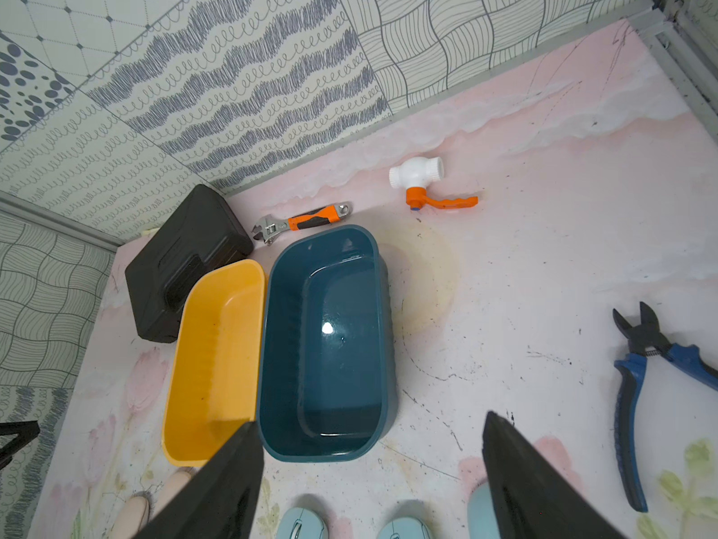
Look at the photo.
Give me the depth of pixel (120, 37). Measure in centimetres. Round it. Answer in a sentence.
Seen from the camera, pixel (120, 37) lies at a depth of 41 centimetres.
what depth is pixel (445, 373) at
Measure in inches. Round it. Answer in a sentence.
The camera is separated from pixel (445, 373) by 13 inches.
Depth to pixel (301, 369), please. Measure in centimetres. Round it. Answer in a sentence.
The distance from the camera to pixel (301, 369) is 41 centimetres.
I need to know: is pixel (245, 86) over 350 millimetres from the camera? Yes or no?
yes
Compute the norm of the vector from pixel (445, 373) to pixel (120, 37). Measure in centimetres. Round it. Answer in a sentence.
The vector from pixel (445, 373) to pixel (120, 37) has a length of 58 centimetres.
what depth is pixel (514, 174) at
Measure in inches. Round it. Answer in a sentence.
Seen from the camera, pixel (514, 174) lies at a depth of 15 inches.
